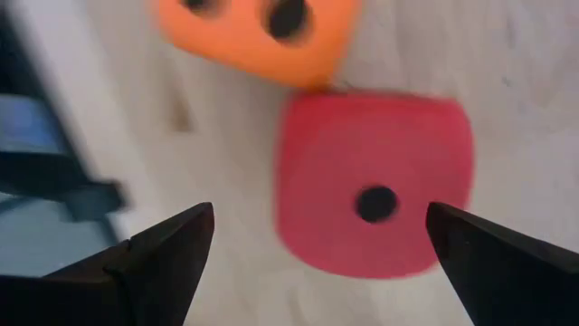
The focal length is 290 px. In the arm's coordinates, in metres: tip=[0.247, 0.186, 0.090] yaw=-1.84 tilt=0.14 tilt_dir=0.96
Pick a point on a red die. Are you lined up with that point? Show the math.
Red die: pixel (373, 182)
Spot straight below the gripper: (321, 197)
Error right in the picture ≈ 0.021 m
Error up in the picture ≈ 0.008 m
Picture right, in the arm's axes = (cos(yaw), sin(yaw)) = (cos(-1.84), sin(-1.84)) = (-0.266, -0.964)
Picture up, in the arm's axes = (-sin(yaw), cos(yaw)) = (0.964, -0.266)
Move = error right × picture right + error up × picture up = 0.021 × (-0.266, -0.964) + 0.008 × (0.964, -0.266) = (0.002, -0.022) m
New position = tip + move = (0.247, 0.186) + (0.002, -0.022) = (0.249, 0.164) m
Distance to move = √(0.002² + (-0.022)²) = 0.022 m
Lined up (within 0.02 m)? 0.022 ≥ 0.02, so no
